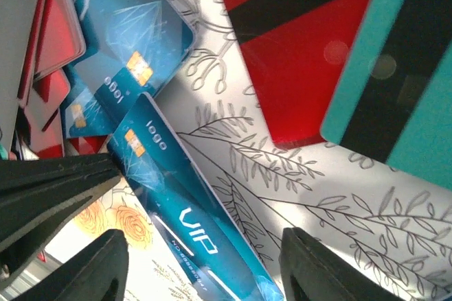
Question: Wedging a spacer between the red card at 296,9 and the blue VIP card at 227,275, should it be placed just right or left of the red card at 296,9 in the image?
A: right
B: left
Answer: B

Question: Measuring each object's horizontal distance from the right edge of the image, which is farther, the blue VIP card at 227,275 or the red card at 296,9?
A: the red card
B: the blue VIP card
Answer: B

